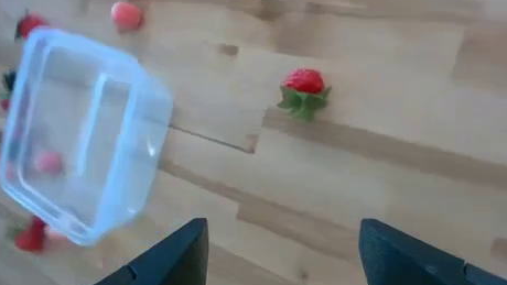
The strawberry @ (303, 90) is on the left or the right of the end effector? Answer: right
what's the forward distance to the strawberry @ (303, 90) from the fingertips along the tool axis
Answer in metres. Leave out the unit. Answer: 0.179
